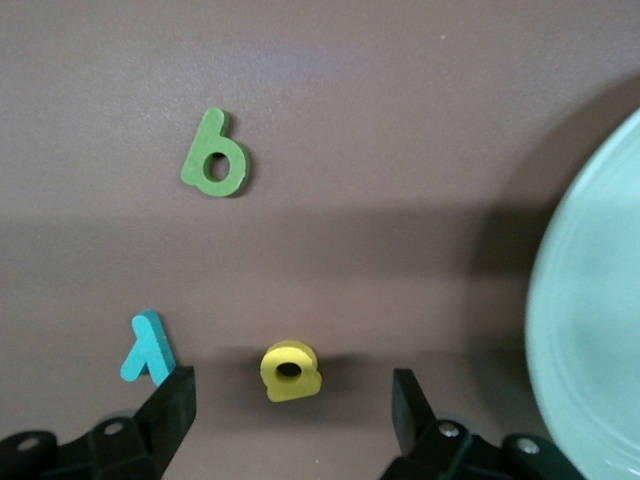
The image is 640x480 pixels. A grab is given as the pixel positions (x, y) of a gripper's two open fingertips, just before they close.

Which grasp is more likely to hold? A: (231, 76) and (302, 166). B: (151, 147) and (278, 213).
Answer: B

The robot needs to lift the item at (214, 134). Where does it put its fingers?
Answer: [[173, 131], [277, 181]]

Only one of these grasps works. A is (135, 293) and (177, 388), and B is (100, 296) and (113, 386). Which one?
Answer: A

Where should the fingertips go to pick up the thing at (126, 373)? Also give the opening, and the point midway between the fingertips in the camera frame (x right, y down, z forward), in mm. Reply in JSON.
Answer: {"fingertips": [[142, 296], [151, 387]], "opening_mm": 44, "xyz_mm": [-80, 46, 175]}

